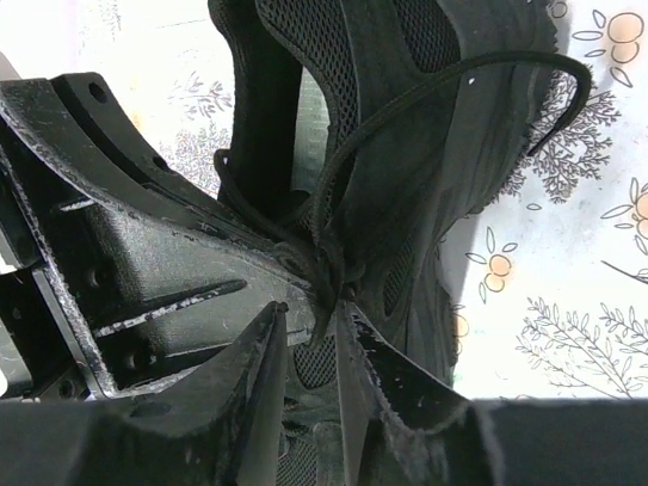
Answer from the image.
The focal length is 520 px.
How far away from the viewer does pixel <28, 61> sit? Depth: 61.4 centimeters.
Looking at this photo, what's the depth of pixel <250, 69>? 17.9 centimeters.
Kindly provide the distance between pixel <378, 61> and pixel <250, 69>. It's about 5.1 centimeters.
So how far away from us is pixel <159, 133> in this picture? I'd say 43.8 centimeters.
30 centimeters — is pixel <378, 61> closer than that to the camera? Yep.
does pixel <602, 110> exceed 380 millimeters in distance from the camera Nope.
